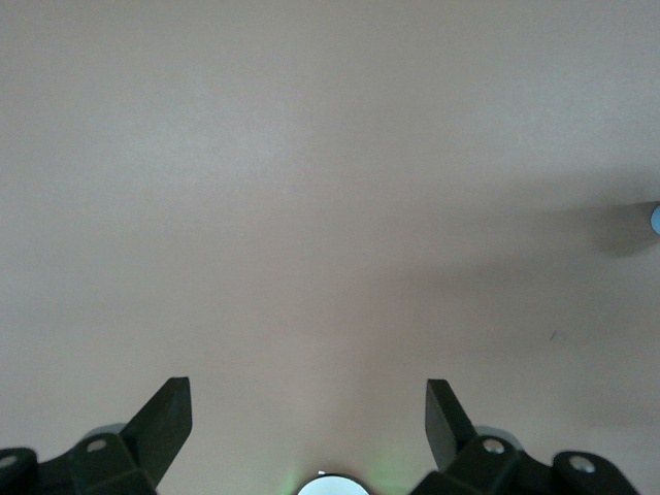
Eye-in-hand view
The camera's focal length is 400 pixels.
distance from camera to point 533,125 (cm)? 58.8 cm
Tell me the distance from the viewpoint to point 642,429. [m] 0.671 m
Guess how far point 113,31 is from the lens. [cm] 58.3 cm
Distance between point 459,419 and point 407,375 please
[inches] 22.7 in
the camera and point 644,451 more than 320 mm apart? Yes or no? Yes
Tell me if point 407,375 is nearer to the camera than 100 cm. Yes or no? Yes
